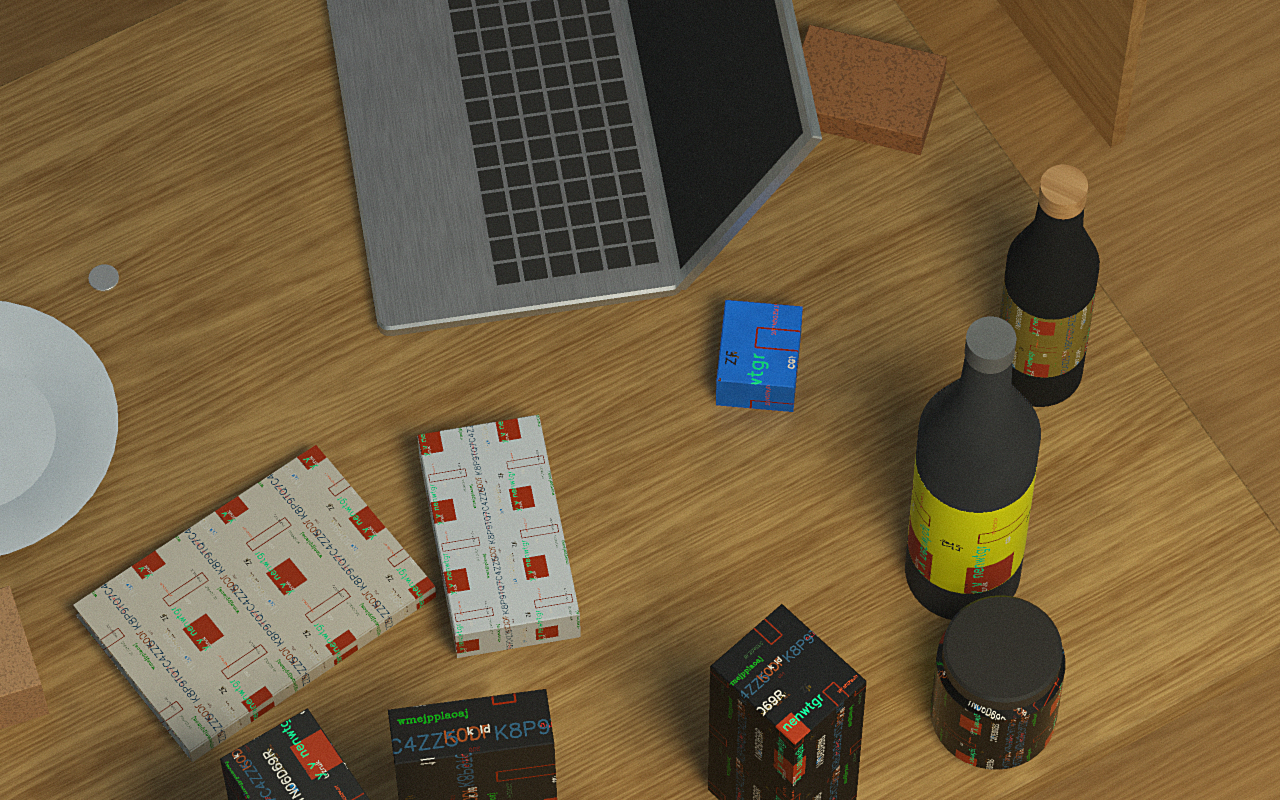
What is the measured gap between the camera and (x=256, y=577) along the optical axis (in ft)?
9.750

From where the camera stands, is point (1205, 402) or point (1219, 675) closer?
point (1219, 675)

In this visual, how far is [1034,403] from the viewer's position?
9.993 ft

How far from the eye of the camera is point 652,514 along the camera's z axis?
301.1 cm

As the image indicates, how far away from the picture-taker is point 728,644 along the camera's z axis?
9.723 feet

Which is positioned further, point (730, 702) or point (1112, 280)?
point (1112, 280)

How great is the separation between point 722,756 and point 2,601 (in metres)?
0.478

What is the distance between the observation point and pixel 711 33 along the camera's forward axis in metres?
3.077

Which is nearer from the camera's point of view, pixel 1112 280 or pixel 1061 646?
pixel 1061 646

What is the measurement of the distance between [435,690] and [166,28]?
554mm

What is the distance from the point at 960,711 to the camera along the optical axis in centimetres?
285.9

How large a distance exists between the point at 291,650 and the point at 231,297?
0.280 meters

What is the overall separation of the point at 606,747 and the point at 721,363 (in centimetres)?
27.7

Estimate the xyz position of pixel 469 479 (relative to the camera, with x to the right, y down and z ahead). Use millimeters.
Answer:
(-112, 52, 2986)

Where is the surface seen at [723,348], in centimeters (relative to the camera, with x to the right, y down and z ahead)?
(5.6, -3.4, 303.3)

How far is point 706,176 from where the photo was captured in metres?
3.062

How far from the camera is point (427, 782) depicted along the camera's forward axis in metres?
2.752

